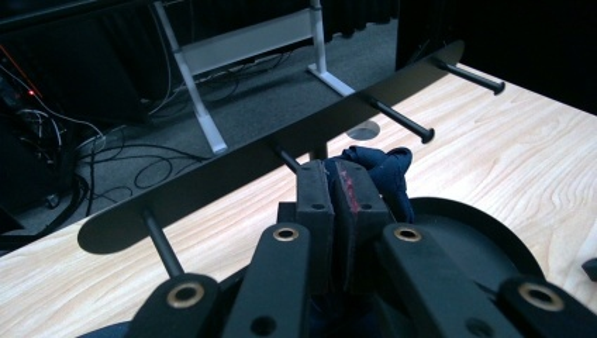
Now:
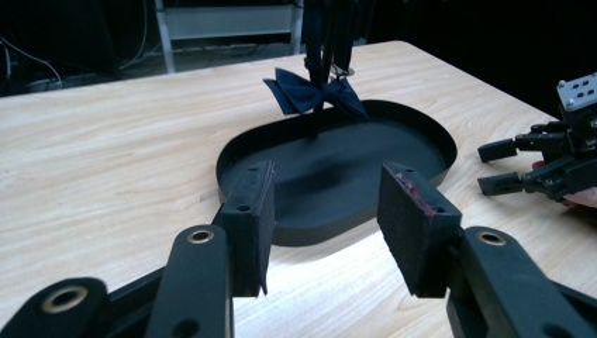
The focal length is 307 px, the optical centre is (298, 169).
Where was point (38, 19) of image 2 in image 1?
[74, 85]
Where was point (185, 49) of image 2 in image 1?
[210, 77]
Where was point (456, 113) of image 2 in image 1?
[532, 177]
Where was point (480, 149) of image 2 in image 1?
[588, 264]
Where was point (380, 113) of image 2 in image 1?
[420, 210]
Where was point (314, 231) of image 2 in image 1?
out of view
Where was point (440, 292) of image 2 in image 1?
on the gripper
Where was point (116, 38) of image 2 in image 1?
[145, 83]
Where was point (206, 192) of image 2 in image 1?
out of view
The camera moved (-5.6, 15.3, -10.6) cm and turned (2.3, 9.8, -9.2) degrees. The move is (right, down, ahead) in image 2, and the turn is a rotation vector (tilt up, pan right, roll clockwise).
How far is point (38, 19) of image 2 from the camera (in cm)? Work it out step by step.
Match in image 1: (74, 85)
Lens distortion: small
Without the rotation = (74, 85) rotated by (-2.3, -9.8, 9.2) degrees = (4, 42)
Parallax in x = 4 − 38 = -34 px
Pixels from centre = 4 − 298 = -294 px
Depth = (focal length × move right − pixels from centre × move ahead) / parallax = (307 × (-5.6) − (-294) × (-10.6)) / (-34) = (-1719.2 − 3116.4) / (-34) = -4835.6 / (-34) = 142.2 cm
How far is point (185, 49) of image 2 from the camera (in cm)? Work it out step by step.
Match in image 1: (210, 77)
Lens distortion: small
Without the rotation = (210, 77) rotated by (-2.3, -9.8, 9.2) degrees = (168, 67)
Parallax in y = 67 − 49 = 18 px
Pixels from centre = 67 − 169 = -102 px
Depth = (focal length × move down − pixels from centre × move ahead) / parallax = (307 × 15.3 − (-102) × (-10.6)) / 18 = (4697.1 − 1081.2) / 18 = 3615.9 / 18 = 200.9 cm
